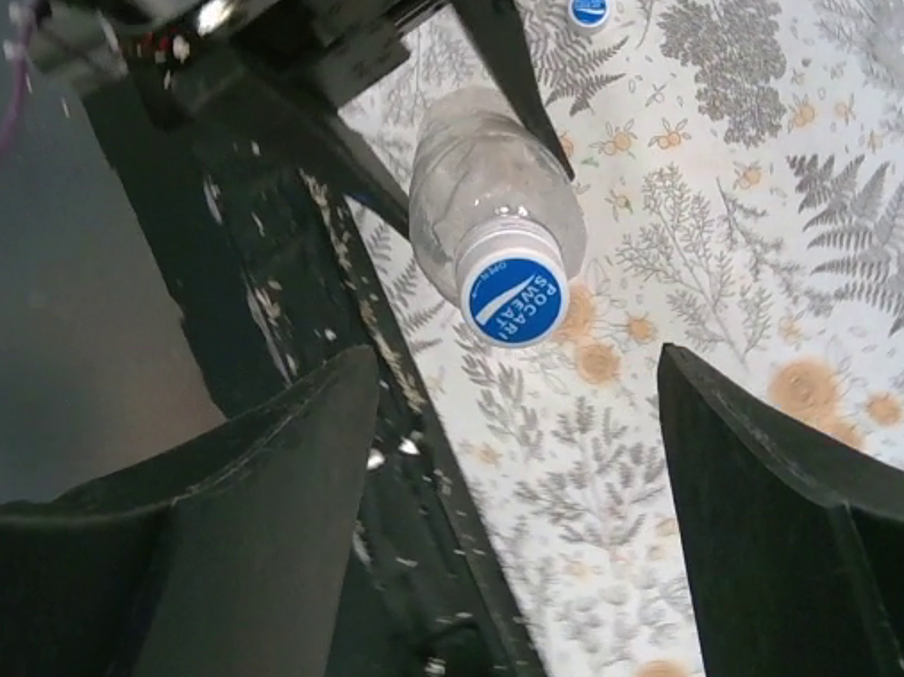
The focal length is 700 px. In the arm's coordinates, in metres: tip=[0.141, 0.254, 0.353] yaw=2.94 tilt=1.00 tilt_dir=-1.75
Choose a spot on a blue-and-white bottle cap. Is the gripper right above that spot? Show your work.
Blue-and-white bottle cap: pixel (510, 261)
Going straight down, the gripper lands at: (523, 358)
Offset right in the image ≈ -0.003 m
Offset up in the image ≈ 0.025 m
Image right, in the arm's axes = (cos(yaw), sin(yaw)) = (cos(2.94), sin(2.94)) = (-0.980, 0.200)
Image up, in the arm's axes = (-sin(yaw), cos(yaw)) = (-0.200, -0.980)
Move = offset right × image right + offset up × image up = -0.003 × (-0.980, 0.200) + 0.025 × (-0.200, -0.980) = (-0.002, -0.025) m
Target = tip + move = (0.141, 0.254) + (-0.002, -0.025) = (0.139, 0.229) m
Distance to move = √((-0.002)² + (-0.025)²) = 0.025 m
Lined up (within 0.02 m)? 0.025 ≥ 0.02, so no
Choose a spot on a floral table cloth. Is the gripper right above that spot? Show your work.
Floral table cloth: pixel (751, 158)
Going straight down, the gripper lands at: (523, 358)
Offset right in the image ≈ 0.149 m
Offset up in the image ≈ 0.140 m
Image right, in the arm's axes = (cos(yaw), sin(yaw)) = (cos(2.94), sin(2.94)) = (-0.980, 0.200)
Image up, in the arm's axes = (-sin(yaw), cos(yaw)) = (-0.200, -0.980)
Move = offset right × image right + offset up × image up = 0.149 × (-0.980, 0.200) + 0.140 × (-0.200, -0.980) = (-0.174, -0.107) m
Target = tip + move = (0.141, 0.254) + (-0.174, -0.107) = (-0.033, 0.147) m
Distance to move = √((-0.174)² + (-0.107)²) = 0.204 m
Lined up (within 0.02 m)? 0.204 ≥ 0.02, so no
